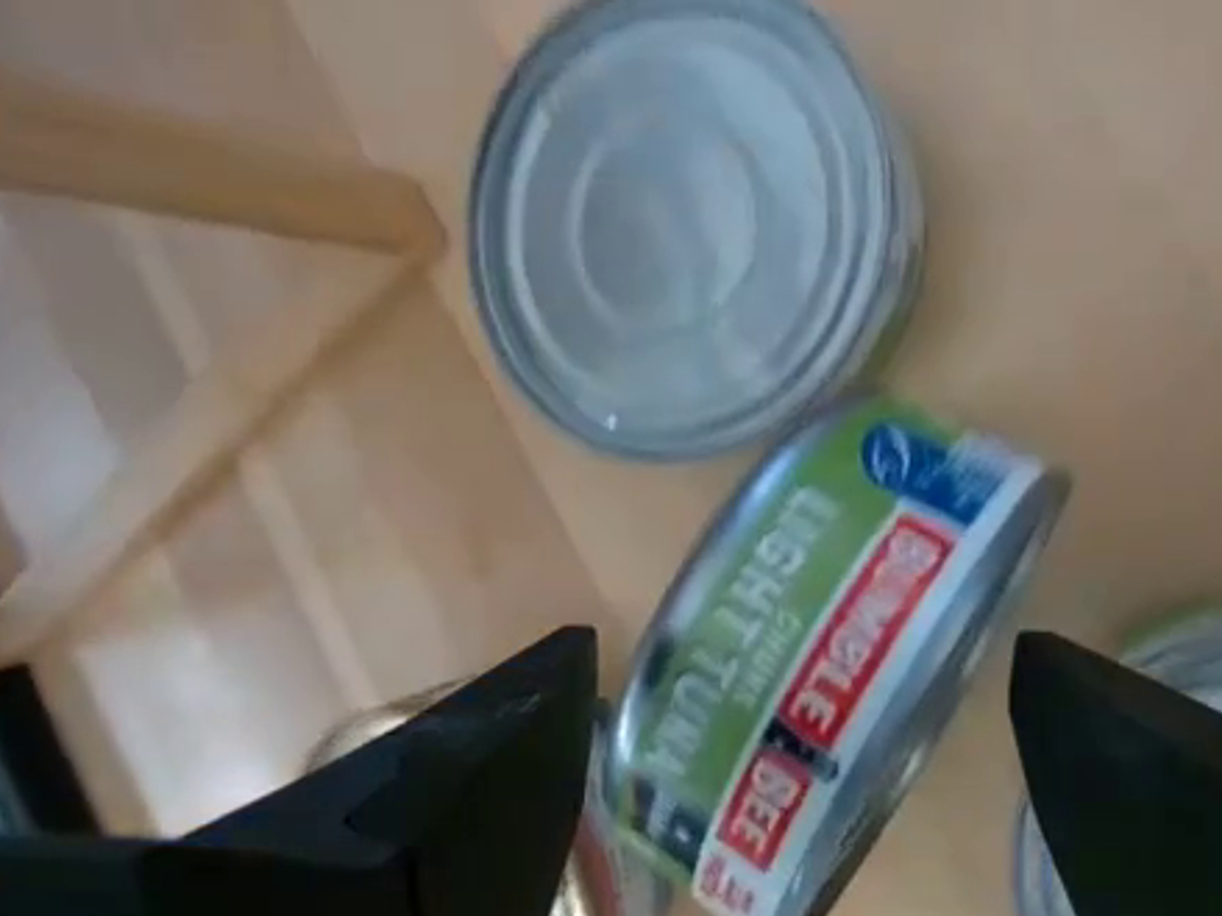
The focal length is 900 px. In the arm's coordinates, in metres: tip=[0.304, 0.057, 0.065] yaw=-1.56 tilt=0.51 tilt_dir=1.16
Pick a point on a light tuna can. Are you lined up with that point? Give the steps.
Light tuna can: at (816, 683)
Spot straight below the gripper: (809, 667)
Offset right in the picture ≈ 0.002 m
Offset up in the picture ≈ -0.001 m
Picture right, in the arm's axes = (cos(yaw), sin(yaw)) = (cos(-1.56), sin(-1.56)) = (0.011, -1.000)
Picture up, in the arm's axes = (-sin(yaw), cos(yaw)) = (1.000, 0.011)
Move = offset right * picture right + offset up * picture up = 0.002 * (0.011, -1.000) + (-0.001) * (1.000, 0.011) = (-0.001, -0.002) m
Target = tip + move = (0.304, 0.057) + (-0.001, -0.002) = (0.303, 0.055) m
Distance to move = sqrt((-0.001)^2 + (-0.002)^2) = 0.002 m
Lined up (within 0.02 m)? 0.002 < 0.02, so yes
